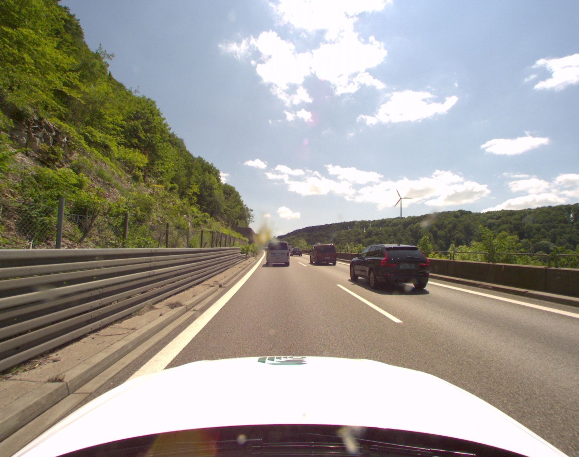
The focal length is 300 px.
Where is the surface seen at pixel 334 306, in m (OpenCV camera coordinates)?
(1.12, 1.94, 7.42)

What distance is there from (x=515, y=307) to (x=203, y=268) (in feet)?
32.5

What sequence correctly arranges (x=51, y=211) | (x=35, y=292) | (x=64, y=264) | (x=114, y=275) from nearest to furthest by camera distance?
(x=35, y=292) < (x=64, y=264) < (x=114, y=275) < (x=51, y=211)

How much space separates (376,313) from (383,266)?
3482 mm

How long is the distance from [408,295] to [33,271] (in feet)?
29.4

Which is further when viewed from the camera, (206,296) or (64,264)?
(206,296)

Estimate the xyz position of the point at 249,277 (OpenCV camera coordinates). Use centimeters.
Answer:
(-205, 246, 1497)

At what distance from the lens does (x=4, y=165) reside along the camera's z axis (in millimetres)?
6175

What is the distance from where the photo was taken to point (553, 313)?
6717 mm

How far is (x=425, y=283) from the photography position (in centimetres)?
1050

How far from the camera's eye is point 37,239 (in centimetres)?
651

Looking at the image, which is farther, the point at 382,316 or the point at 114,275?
the point at 382,316

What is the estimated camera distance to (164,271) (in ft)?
24.3

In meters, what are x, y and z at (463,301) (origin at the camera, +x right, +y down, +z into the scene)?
(4.70, 1.97, 8.19)

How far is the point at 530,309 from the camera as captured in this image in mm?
7161

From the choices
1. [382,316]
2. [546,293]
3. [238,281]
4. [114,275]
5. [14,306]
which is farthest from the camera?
[238,281]

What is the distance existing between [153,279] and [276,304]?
122 inches

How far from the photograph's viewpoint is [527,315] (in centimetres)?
647

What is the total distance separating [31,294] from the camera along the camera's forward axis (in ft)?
11.2

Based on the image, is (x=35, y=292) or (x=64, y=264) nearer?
(x=35, y=292)

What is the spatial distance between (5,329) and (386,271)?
30.3ft

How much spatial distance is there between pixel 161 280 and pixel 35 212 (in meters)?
3.15

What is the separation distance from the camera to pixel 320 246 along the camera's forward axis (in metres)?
24.8
